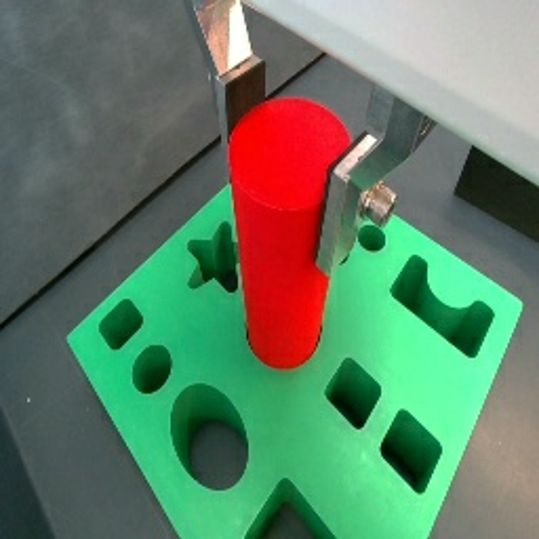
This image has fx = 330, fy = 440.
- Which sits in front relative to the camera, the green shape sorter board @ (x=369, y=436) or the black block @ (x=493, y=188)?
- The green shape sorter board
